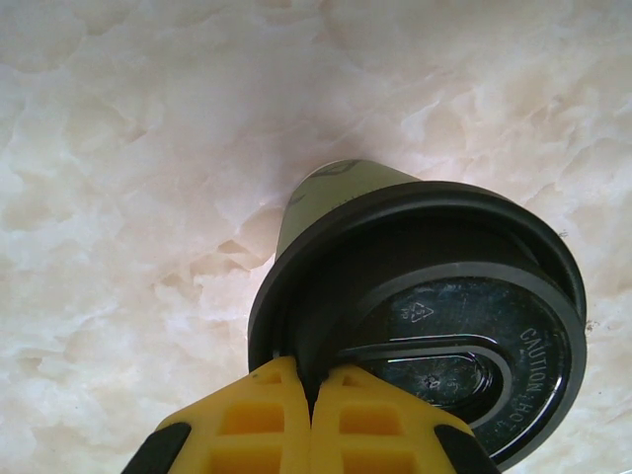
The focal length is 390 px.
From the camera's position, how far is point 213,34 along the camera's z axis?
168 millimetres

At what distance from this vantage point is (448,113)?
0.616 feet

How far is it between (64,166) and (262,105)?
3.84 inches

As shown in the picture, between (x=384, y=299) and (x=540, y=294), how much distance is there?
3.4cm

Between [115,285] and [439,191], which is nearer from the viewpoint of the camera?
[439,191]

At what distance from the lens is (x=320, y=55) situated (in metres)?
0.17

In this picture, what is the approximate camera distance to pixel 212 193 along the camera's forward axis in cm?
19.2

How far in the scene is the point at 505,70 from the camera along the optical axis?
7.19 inches

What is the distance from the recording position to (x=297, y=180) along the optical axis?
0.19 metres

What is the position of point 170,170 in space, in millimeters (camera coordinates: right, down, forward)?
(-67, -34, 186)

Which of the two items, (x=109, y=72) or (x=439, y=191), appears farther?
(x=109, y=72)

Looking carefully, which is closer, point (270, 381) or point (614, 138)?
point (270, 381)

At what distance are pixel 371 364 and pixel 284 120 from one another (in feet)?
0.42

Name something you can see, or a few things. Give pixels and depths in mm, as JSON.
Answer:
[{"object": "takeout coffee", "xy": [426, 317], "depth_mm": 86}]

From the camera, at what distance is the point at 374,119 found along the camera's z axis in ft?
0.61

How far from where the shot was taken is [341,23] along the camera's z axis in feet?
0.56

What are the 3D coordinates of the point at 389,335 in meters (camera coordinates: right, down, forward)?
(0.018, 0.021, 0.087)

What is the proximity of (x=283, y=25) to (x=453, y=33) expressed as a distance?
7.7 cm
